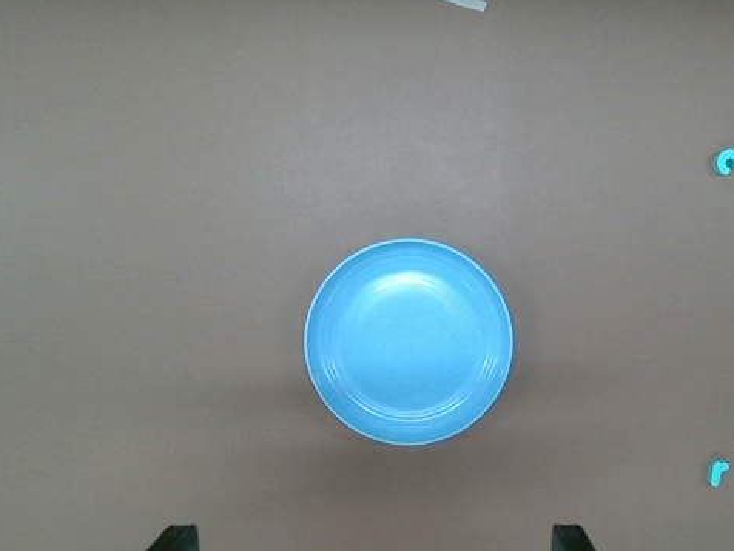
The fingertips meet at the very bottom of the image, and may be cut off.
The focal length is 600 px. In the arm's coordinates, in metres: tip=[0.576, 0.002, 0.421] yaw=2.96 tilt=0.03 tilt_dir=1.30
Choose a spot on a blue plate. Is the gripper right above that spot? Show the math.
Blue plate: at (407, 335)
Going straight down, the gripper lands at: (406, 324)
Offset right in the picture ~ 0.001 m
Offset up in the picture ~ -0.012 m
Picture right, in the arm's axes = (cos(yaw), sin(yaw)) = (cos(2.96), sin(2.96)) = (-0.984, 0.181)
Picture up, in the arm's axes = (-sin(yaw), cos(yaw)) = (-0.181, -0.984)
Move = offset right * picture right + offset up * picture up = 0.001 * (-0.984, 0.181) + (-0.012) * (-0.181, -0.984) = (0.001, 0.012) m
Goal = tip + move = (0.576, 0.002) + (0.001, 0.012) = (0.577, 0.014) m
Distance to move = sqrt(0.001**2 + 0.012**2) = 0.012 m
Lined up (within 0.02 m)? 0.012 < 0.02, so yes
